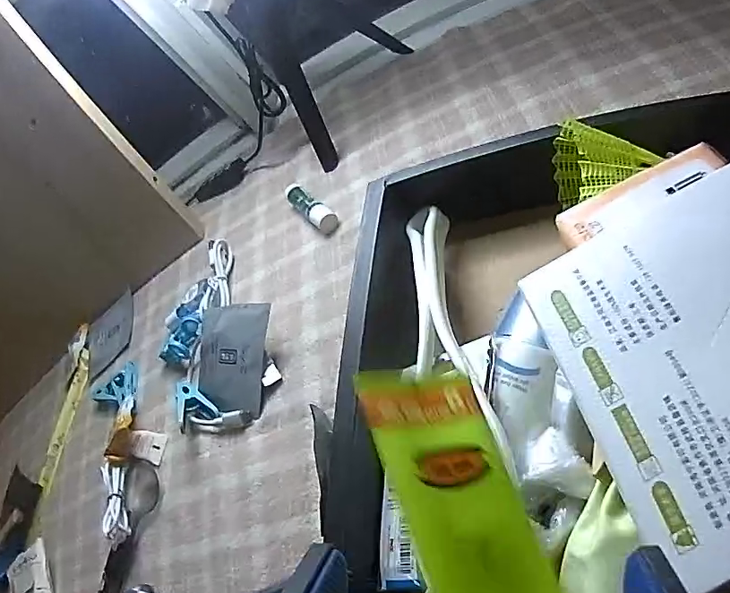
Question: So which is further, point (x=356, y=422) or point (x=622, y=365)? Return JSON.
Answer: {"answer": "point (x=356, y=422)"}

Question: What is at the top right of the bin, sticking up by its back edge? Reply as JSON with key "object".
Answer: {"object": "shuttlecock"}

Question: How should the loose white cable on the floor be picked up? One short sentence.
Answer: Grip the bundled part of the cable and lift slowly so it doesn't snag on the things around it.

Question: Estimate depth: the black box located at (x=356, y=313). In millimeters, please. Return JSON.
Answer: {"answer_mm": 267}

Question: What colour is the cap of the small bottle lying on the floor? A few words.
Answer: White

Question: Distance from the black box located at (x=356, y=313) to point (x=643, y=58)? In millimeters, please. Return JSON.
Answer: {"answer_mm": 266}

